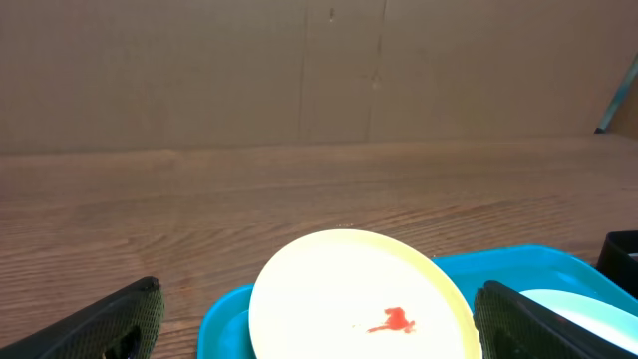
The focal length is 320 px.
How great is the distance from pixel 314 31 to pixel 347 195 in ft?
0.977

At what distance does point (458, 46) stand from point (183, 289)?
2.126 ft

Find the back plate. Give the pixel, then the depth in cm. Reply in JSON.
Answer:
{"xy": [348, 289], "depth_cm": 30.5}

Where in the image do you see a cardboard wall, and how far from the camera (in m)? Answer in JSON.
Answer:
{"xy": [319, 69], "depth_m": 0.596}

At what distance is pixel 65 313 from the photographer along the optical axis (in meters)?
0.277

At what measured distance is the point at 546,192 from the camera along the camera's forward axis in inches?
21.41

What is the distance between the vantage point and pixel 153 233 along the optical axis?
14.84 inches

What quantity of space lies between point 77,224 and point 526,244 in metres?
0.557

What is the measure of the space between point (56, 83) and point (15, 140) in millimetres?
122

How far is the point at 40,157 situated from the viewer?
520 millimetres

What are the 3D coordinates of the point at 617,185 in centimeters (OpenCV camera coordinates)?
(54.6, 0.9, 58.9)

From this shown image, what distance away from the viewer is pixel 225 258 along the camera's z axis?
351 mm

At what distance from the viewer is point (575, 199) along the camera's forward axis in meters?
0.530

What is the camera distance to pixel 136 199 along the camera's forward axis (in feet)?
1.430

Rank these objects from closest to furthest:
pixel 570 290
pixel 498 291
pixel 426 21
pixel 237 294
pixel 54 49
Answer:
pixel 498 291 < pixel 237 294 < pixel 570 290 < pixel 54 49 < pixel 426 21

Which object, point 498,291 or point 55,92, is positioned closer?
point 498,291

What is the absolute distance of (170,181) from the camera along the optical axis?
485 mm

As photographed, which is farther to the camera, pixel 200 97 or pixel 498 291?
pixel 200 97

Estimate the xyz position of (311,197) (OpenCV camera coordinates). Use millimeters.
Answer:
(-13, 25, 475)
